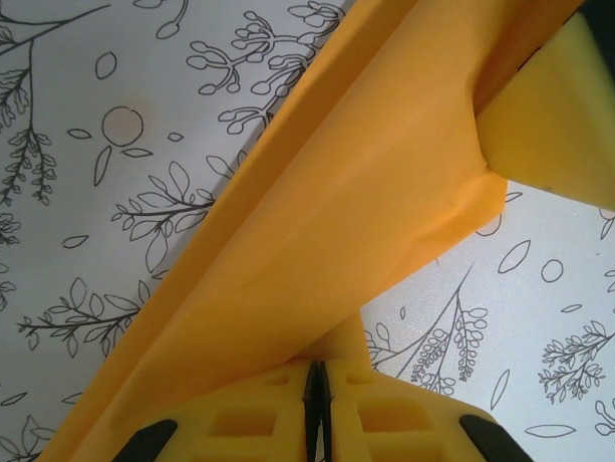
Please tell me the depth of the spot at (559, 251) as seen from the camera.
10.0 cm
How far off is the spot at (334, 320) from whoever took this picture?
9.4 cm
distance camera the spot at (501, 137)
8.3 cm
Estimate the distance from the camera to the spot at (431, 260).
9.6 cm
Estimate the distance from the camera to the spot at (510, 369).
9.9 cm
How far off is the spot at (290, 211) from whoever took this picture?
8.6 cm
Is the spot at (121, 363) nearer than 14 cm to the camera or not?
yes
